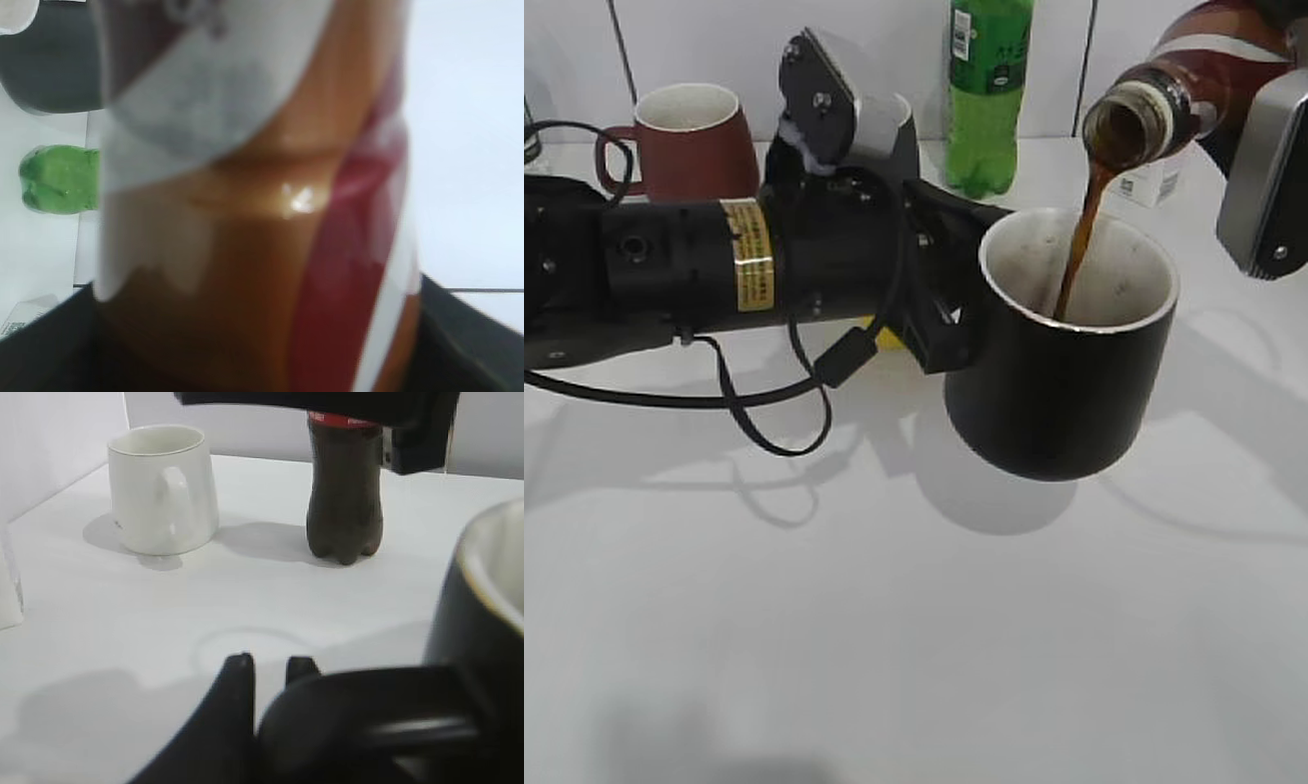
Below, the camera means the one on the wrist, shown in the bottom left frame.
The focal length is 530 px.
* **the dark cola bottle at x=343, y=488 - width:** 5.2 centimetres
* **the white mug at x=161, y=488 distance from the dark cola bottle at x=343, y=488:** 13.9 centimetres
* **width (the white mug at x=161, y=488):** 8.5 centimetres
* **range to the dark cola bottle at x=343, y=488:** 39.6 centimetres
